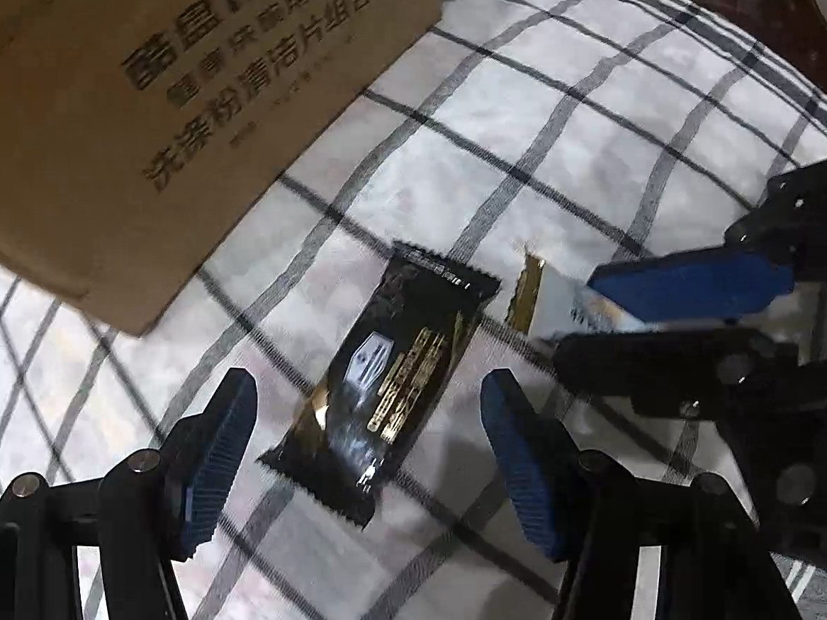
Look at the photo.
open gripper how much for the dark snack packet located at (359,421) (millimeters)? It measures about 36 mm.
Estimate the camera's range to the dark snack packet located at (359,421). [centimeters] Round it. Depth: 13 cm.
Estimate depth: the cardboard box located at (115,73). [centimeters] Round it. Roughly 10 cm.
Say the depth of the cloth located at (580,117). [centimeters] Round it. Depth: 18 cm.
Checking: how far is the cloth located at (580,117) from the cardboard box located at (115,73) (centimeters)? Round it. About 19 cm, straight-line.
